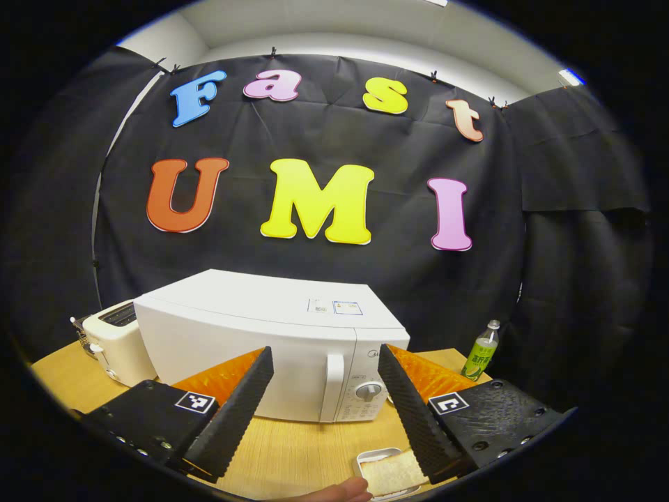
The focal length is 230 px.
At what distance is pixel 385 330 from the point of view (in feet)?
0.95

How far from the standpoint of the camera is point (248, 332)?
0.25 m

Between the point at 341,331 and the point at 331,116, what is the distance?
80.2 cm

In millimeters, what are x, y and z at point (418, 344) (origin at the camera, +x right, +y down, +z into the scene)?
(316, 395, 728)

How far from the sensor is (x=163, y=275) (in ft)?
2.02

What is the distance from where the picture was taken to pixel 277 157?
0.68 m

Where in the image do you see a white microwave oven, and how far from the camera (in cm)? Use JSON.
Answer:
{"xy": [277, 348], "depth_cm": 25.6}

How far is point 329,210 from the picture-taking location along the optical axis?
70.1 cm

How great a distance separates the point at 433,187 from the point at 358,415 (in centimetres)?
78.6

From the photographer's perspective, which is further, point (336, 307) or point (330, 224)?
point (330, 224)

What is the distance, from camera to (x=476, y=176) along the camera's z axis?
0.73 metres

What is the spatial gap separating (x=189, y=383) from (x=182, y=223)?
2.390 ft

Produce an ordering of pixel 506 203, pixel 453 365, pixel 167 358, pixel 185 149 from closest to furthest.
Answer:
1. pixel 167 358
2. pixel 453 365
3. pixel 185 149
4. pixel 506 203

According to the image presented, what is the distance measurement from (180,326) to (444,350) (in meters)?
0.76

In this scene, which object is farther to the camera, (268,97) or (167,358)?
(268,97)

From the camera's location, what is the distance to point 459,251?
0.73 meters

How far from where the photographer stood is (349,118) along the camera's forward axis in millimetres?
699

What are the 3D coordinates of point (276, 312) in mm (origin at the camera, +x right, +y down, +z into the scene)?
(-90, 107, 324)
